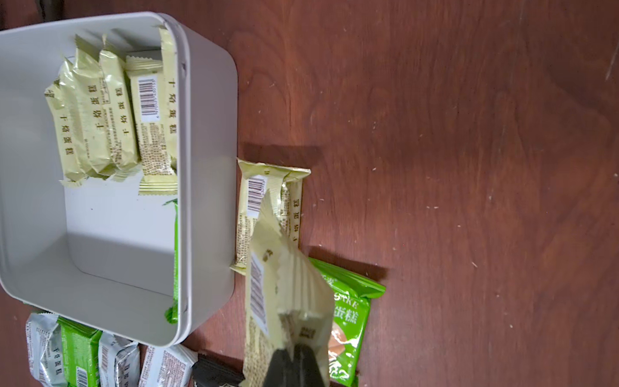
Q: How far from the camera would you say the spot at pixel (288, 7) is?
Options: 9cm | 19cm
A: 19cm
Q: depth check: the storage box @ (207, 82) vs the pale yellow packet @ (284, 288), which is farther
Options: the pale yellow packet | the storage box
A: the storage box
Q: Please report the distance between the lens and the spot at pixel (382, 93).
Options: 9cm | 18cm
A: 18cm
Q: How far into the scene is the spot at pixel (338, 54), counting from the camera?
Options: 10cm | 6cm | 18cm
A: 18cm
